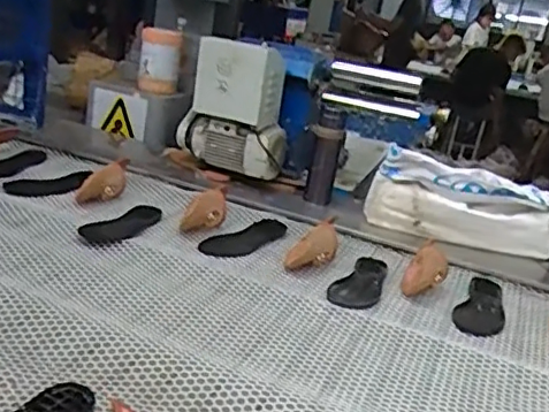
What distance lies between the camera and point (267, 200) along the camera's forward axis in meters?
1.68

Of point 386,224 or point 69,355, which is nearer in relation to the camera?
point 69,355

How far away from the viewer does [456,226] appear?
1.47 meters

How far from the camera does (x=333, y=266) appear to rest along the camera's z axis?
1316 millimetres

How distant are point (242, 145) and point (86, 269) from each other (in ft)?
1.91

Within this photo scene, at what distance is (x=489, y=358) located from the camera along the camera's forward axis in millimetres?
1097

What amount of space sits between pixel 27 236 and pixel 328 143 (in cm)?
71.0

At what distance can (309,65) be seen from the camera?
161.3 centimetres

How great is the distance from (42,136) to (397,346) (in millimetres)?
1294

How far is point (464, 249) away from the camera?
1508 mm

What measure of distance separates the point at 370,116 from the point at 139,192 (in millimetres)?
591

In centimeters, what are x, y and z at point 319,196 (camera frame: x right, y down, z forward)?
(11.2, -2.4, 164.0)

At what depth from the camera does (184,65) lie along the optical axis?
193.2cm

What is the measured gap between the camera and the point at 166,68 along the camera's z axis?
1915 millimetres

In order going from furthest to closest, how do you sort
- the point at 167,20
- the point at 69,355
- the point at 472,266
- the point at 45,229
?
1. the point at 167,20
2. the point at 472,266
3. the point at 45,229
4. the point at 69,355

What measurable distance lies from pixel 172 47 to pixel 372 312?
3.449 feet

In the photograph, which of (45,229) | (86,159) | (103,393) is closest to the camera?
(103,393)

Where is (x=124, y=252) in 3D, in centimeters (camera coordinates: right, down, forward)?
(-29.1, 9.1, 127.9)

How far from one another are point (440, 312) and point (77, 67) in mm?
1322

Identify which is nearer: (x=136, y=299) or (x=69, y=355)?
(x=69, y=355)

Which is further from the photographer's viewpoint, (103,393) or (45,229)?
(45,229)

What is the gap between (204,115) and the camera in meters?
1.57

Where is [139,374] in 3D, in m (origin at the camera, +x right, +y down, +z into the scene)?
(-0.191, 0.239, 0.932)
